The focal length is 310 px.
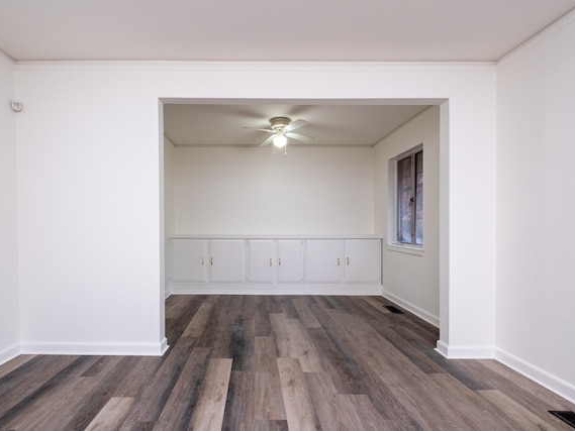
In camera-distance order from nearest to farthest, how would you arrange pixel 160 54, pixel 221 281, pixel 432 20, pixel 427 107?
1. pixel 432 20
2. pixel 160 54
3. pixel 427 107
4. pixel 221 281

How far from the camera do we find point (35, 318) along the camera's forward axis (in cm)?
275

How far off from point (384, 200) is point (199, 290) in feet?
10.9

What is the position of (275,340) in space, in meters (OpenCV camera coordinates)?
(-0.12, 1.24, 3.10)

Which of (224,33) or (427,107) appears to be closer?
(224,33)

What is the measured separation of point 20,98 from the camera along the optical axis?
2727 mm

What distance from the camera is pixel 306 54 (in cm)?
262

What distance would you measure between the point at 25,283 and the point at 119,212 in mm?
1029

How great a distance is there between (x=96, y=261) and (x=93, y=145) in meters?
1.02

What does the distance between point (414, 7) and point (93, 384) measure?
3397mm

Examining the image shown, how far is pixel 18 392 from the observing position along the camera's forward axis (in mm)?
2141

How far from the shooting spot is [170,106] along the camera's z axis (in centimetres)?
358

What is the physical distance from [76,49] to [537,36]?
357 centimetres

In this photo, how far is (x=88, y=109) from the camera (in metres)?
2.74

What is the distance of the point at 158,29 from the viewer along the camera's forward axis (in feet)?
7.40

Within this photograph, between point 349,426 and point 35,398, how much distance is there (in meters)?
2.04

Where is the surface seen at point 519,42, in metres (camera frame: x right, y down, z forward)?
(1.81, -1.35, 2.44)

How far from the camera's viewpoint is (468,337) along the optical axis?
8.95ft

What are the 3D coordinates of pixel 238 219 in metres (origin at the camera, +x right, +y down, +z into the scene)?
(-0.84, 0.07, 5.44)

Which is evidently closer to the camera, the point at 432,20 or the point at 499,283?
the point at 432,20

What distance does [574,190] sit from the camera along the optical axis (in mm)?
2046

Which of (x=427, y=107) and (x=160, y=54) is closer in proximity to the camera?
(x=160, y=54)

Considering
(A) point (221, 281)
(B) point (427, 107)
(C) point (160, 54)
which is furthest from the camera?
(A) point (221, 281)
